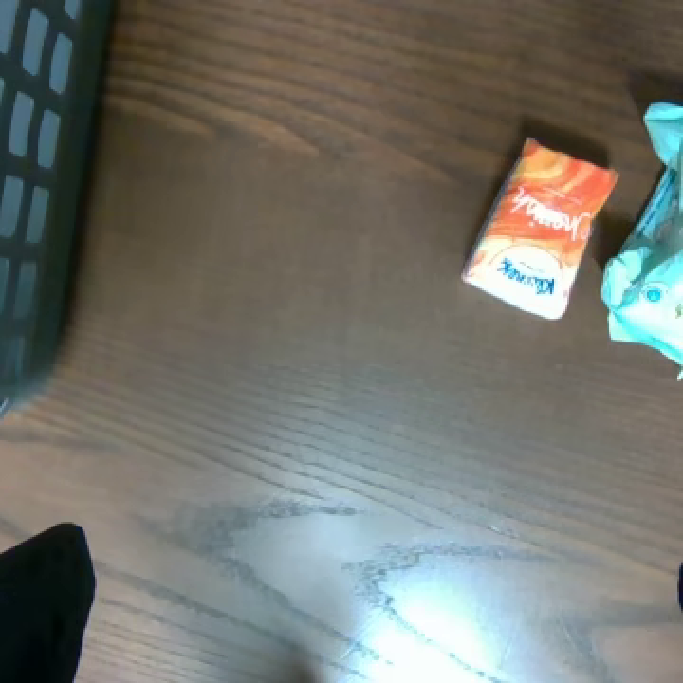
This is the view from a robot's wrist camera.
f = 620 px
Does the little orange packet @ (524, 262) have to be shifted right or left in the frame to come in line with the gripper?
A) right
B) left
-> B
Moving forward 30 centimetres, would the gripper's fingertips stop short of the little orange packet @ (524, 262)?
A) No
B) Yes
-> A
